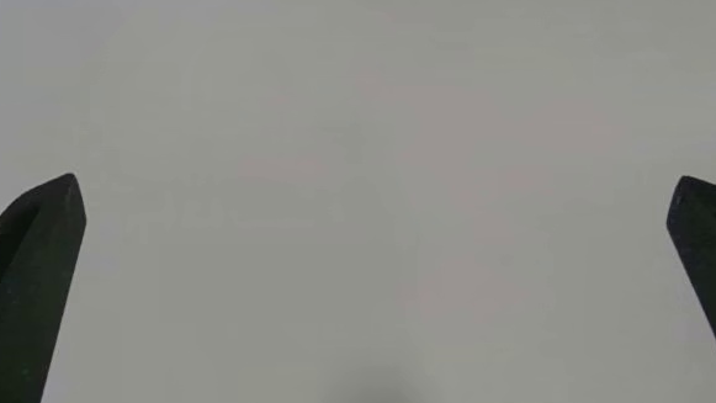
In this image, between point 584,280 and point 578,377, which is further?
point 584,280

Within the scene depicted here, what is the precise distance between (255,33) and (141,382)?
16.8 centimetres

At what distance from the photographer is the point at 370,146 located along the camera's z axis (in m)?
0.274

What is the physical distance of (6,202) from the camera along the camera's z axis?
0.252m

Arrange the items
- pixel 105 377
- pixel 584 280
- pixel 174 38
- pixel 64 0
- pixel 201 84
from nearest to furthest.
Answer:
pixel 105 377 < pixel 584 280 < pixel 201 84 < pixel 174 38 < pixel 64 0

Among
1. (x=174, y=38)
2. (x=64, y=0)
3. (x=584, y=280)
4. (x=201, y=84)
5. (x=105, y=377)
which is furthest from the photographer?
(x=64, y=0)

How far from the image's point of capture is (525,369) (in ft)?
0.685

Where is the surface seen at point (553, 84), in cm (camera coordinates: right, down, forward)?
(7.2, -4.3, 29.9)

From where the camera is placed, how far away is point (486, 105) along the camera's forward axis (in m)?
0.291

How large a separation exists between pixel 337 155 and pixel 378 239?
41mm

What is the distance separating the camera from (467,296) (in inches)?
8.92

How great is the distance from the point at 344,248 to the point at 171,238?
5.3 cm

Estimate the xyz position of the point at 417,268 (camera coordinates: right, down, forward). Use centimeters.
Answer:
(1.7, 2.0, 23.4)

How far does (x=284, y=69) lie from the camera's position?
0.307 m

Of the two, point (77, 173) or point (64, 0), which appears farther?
point (64, 0)

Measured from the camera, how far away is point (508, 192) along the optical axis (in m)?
0.257

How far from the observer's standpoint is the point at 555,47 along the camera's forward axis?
31.6 cm

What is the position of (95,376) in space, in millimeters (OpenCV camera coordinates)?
(-70, 46, 206)

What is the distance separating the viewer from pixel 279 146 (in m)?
0.274

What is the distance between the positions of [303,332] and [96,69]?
0.154 m

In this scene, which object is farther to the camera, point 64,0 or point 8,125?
point 64,0

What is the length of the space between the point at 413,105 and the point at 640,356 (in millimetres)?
122
